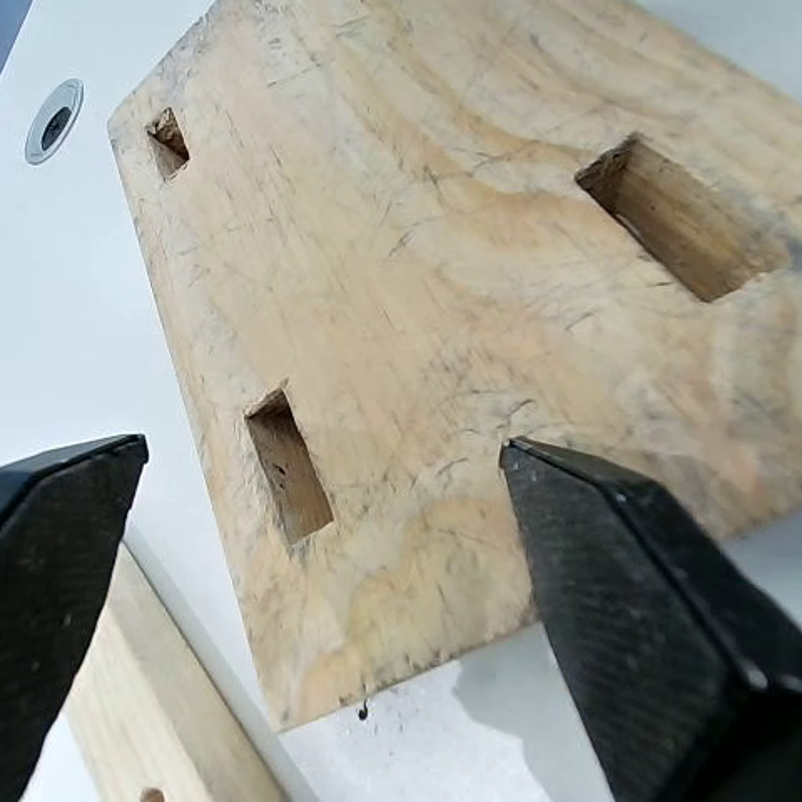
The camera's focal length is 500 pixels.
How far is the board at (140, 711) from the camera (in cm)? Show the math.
Actual size ≈ 3.8 cm
Edges: (82, 750), (204, 671)
Size in the image = √((204 - 82)² + (750 - 671)²) = 145 px
Depth = focal length · actual size / size in the image = 500 · 3.8 / 145 = 13.1 cm
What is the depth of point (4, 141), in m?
0.343
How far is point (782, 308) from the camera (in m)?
0.082
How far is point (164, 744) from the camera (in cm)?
12.5
